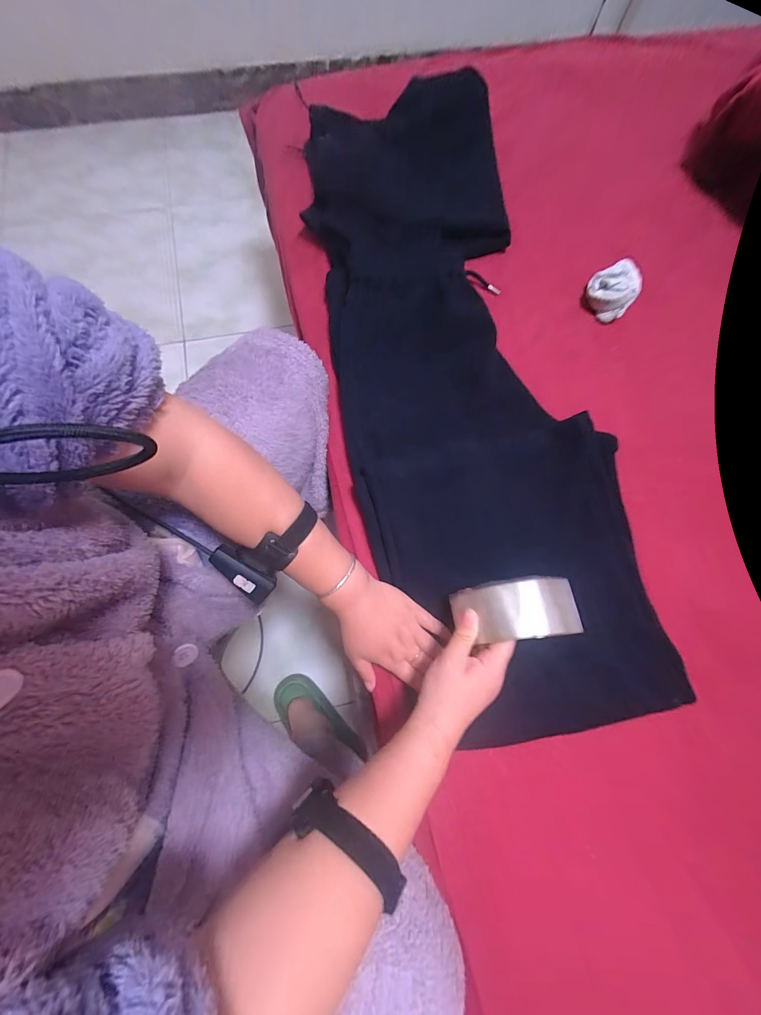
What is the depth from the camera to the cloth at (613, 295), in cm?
49.0
